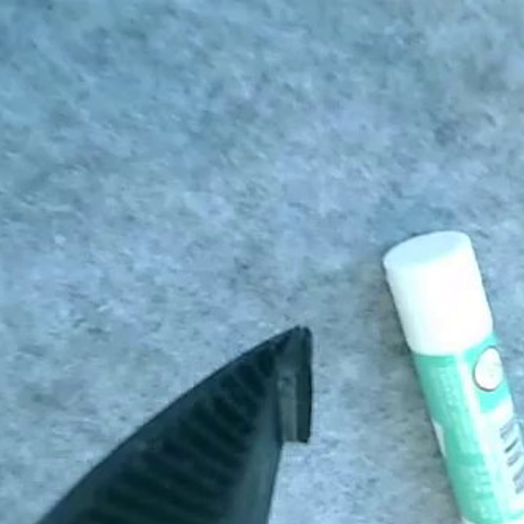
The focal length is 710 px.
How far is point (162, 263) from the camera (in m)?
0.157
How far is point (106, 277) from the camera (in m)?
0.156
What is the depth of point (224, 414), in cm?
10.3
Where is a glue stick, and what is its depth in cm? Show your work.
Location: (463, 402)
Opposite edges: (428, 411), (508, 387)
Span in the image = √((508 − 428)² + (411 − 387)²) = 84 px
Real span ≈ 1.9 cm
Depth = focal length × real span ÷ span in the image = 710 × 1.9 ÷ 84 = 16.1 cm
